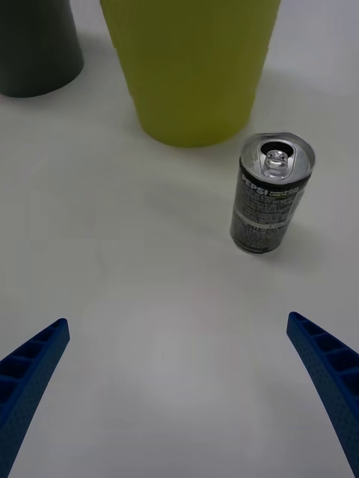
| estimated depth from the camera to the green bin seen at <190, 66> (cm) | 27.4 |
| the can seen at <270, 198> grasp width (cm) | 4.9 |
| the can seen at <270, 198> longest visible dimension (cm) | 10.6 |
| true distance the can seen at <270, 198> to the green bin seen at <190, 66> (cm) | 15.8 |
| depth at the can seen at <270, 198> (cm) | 21.0 |
